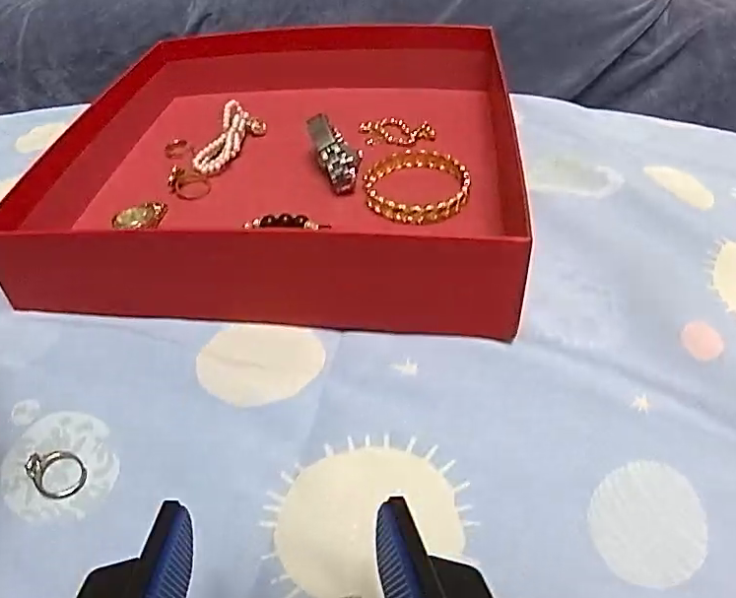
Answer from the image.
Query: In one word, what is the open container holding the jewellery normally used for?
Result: Storage
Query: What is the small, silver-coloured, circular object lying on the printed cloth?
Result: It is a ring.
Query: Work out whether the spot at column 97, row 291 or the spot at column 675, row 406 is the more distant one.
Result: the spot at column 97, row 291
Query: need distance the spot at column 425, row 521 to the spot at column 675, row 406
I need it in centimetres.
Result: 11 cm
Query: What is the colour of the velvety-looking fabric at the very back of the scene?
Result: Dark greyish blue
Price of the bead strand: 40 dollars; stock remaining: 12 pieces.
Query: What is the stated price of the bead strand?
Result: The stated price of the bead strand is 40 dollars.
